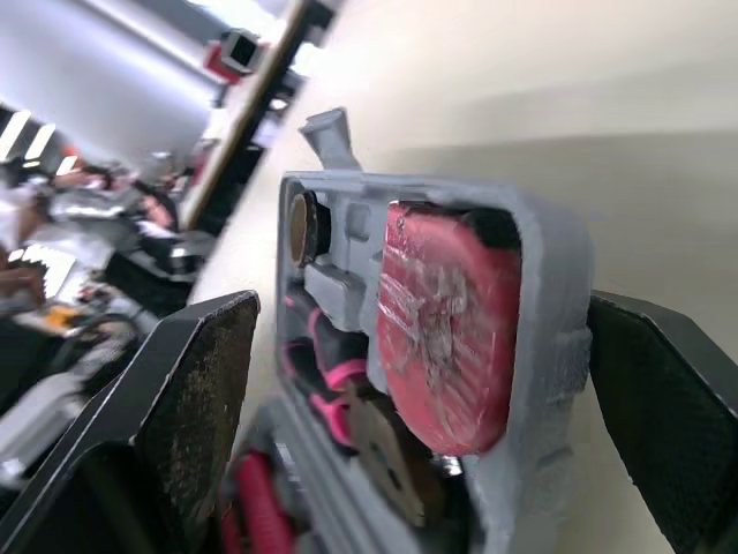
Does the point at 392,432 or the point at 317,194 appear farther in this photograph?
the point at 317,194

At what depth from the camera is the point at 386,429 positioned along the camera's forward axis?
13.1cm

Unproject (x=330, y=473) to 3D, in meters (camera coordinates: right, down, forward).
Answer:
(-0.015, 0.076, 0.174)

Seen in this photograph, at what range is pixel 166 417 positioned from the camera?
6.0 cm

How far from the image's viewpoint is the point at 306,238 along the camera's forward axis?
20.5 cm

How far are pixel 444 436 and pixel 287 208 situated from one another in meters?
0.16

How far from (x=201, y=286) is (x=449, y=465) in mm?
665

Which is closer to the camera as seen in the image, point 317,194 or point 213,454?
point 213,454

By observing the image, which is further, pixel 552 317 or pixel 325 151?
pixel 325 151

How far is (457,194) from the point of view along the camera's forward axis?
0.321 ft

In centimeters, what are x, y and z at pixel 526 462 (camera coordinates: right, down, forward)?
(2.8, 3.4, 8.1)

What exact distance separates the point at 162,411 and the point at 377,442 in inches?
3.49

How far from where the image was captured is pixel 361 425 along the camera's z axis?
0.15m

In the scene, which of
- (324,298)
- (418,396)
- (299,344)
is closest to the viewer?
(418,396)

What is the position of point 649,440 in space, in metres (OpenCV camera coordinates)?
(0.045, 0.026, 0.071)

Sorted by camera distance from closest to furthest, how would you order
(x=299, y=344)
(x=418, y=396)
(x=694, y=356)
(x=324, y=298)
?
1. (x=694, y=356)
2. (x=418, y=396)
3. (x=324, y=298)
4. (x=299, y=344)

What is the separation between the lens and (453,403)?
0.292 feet

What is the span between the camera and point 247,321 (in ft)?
0.32

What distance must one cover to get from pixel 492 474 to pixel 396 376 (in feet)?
0.11

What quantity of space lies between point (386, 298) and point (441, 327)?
0.03m

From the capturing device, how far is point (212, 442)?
0.07 metres

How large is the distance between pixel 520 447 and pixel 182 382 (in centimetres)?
5.8

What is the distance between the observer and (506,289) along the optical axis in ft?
0.26
